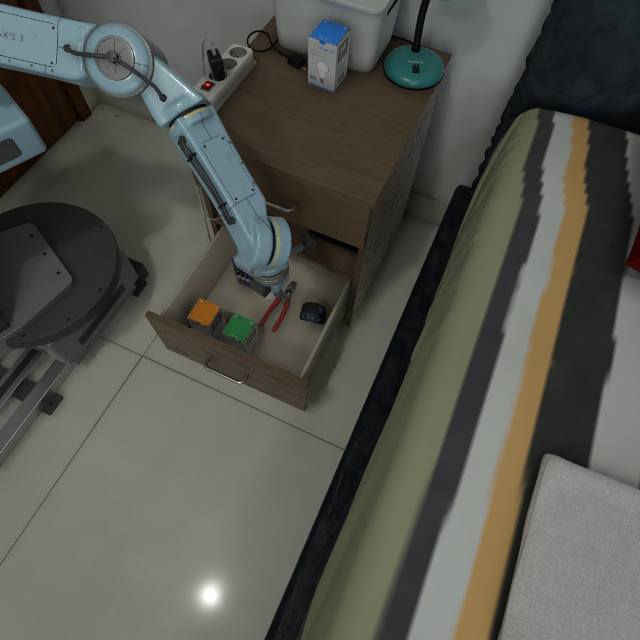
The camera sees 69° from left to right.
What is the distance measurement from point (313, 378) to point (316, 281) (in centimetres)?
29.2

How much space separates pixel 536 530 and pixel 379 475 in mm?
217

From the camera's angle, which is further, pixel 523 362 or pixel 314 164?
pixel 314 164

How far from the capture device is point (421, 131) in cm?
120.7

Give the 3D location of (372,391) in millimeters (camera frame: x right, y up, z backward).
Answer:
(120, -163, -1072)

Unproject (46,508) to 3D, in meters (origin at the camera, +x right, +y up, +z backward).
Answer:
(-0.696, -0.480, -1.193)

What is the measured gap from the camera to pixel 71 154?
1.739 m

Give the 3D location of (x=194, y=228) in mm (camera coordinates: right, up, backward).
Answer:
(-429, 313, -1603)

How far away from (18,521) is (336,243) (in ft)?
3.506

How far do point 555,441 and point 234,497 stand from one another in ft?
2.741

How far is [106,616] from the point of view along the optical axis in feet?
3.586

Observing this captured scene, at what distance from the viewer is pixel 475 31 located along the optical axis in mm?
1071

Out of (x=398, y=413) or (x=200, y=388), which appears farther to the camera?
(x=200, y=388)

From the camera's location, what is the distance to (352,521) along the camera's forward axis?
2.412 ft

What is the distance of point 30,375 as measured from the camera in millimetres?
1351

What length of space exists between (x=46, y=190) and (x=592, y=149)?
167.9 cm

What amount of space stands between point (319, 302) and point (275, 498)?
55.5 cm

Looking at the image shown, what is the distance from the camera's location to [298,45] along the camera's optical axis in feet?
3.570

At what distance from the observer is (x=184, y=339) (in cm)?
117.3

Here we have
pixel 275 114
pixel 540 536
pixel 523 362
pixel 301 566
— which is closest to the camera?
pixel 540 536

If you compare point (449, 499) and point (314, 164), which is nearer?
point (449, 499)

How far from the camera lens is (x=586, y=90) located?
94.9 centimetres

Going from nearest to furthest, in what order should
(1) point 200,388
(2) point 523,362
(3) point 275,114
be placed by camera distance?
(2) point 523,362, (3) point 275,114, (1) point 200,388
